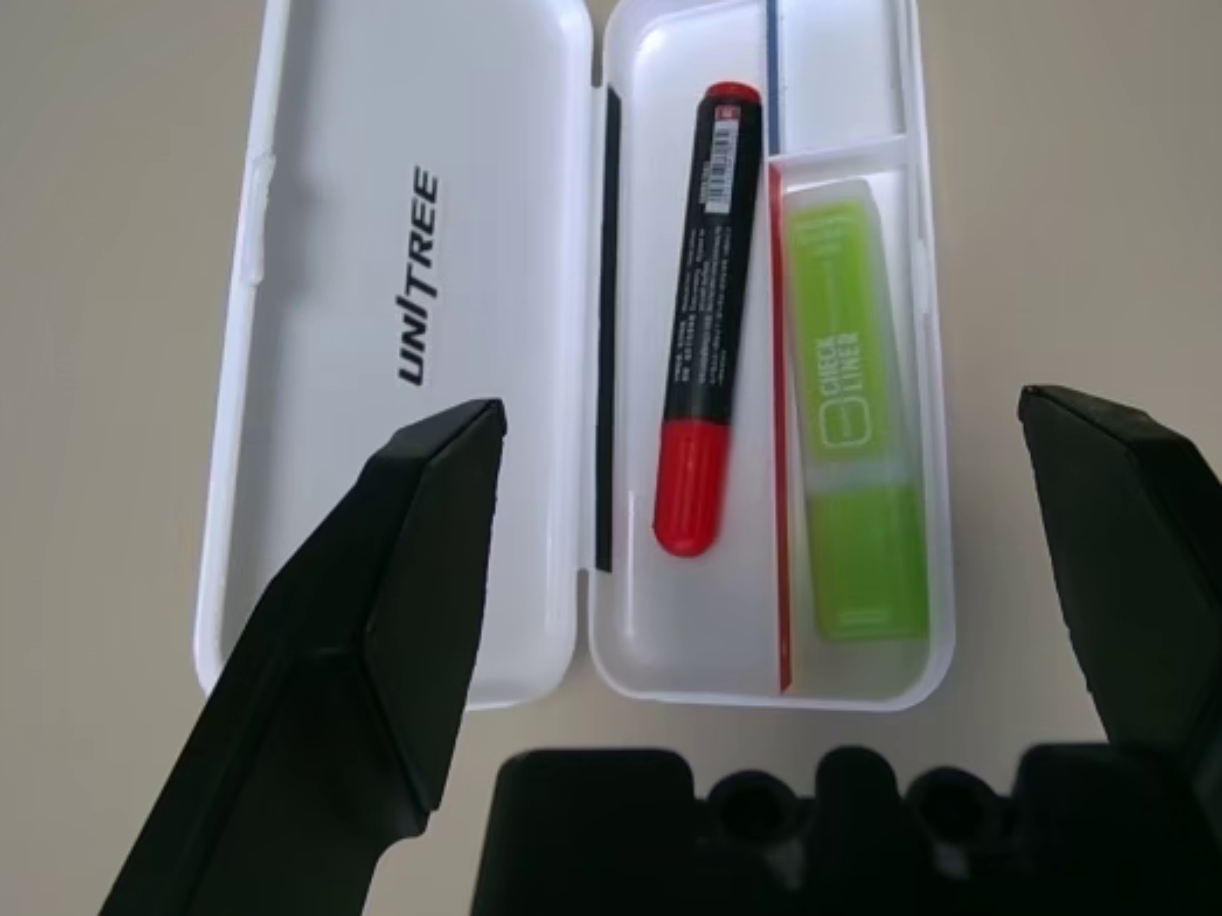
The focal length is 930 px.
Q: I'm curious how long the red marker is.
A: around 12.5cm
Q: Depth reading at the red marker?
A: around 23.5cm
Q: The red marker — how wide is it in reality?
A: around 1.8cm
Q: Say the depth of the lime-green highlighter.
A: around 22.5cm
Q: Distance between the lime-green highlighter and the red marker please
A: around 4.2cm
